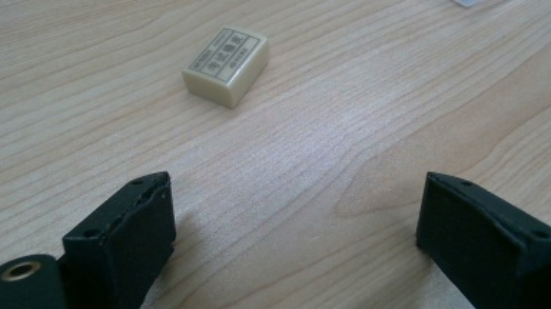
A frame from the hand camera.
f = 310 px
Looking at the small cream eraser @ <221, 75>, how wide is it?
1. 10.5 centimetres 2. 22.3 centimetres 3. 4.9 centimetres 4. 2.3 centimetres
4
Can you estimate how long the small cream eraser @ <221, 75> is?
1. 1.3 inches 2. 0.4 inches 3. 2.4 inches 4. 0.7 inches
1
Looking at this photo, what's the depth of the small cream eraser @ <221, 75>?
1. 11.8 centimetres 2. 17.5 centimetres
1
